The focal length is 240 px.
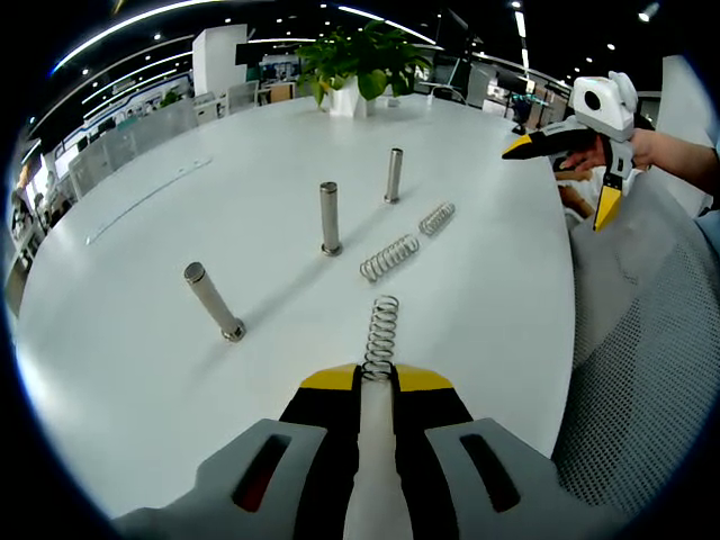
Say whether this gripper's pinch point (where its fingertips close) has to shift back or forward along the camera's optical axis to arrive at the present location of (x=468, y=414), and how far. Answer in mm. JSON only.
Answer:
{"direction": "back", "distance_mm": 49}

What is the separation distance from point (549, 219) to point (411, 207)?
8.45 inches

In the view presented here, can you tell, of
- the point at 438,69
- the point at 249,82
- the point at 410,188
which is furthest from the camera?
the point at 438,69

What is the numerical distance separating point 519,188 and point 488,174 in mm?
58

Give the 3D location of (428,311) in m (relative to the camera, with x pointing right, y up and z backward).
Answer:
(0.040, -0.033, -0.157)

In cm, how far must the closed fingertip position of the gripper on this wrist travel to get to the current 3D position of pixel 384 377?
1.0

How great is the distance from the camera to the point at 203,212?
0.229 metres

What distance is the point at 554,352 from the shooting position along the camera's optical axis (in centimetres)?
13.0

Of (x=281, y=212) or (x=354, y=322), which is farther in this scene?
(x=281, y=212)

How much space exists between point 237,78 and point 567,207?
5.524m

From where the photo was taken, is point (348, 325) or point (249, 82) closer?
point (348, 325)

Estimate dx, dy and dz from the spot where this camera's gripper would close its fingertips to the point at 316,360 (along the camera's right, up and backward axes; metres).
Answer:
(-0.034, 0.002, -0.012)

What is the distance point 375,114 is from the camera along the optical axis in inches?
25.23

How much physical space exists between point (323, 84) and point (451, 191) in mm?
521

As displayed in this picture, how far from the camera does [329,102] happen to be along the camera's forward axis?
22.95 inches

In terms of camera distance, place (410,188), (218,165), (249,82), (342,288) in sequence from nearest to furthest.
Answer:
(342,288), (410,188), (218,165), (249,82)

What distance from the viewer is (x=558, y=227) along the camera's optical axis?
0.834ft

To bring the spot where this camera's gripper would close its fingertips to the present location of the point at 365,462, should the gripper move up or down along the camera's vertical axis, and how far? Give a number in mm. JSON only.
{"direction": "down", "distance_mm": 42}

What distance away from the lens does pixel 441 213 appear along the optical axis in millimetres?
225

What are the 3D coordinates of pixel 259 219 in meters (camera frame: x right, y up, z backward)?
(-0.111, 0.043, -0.219)

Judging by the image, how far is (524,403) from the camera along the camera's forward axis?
106 millimetres

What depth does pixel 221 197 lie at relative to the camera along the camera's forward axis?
0.251 m

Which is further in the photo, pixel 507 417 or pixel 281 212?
pixel 281 212

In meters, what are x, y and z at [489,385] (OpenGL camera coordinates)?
(0.074, -0.075, -0.118)

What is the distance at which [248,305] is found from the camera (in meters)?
0.149

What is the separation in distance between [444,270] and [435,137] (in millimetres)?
422

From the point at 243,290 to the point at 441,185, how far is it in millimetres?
264
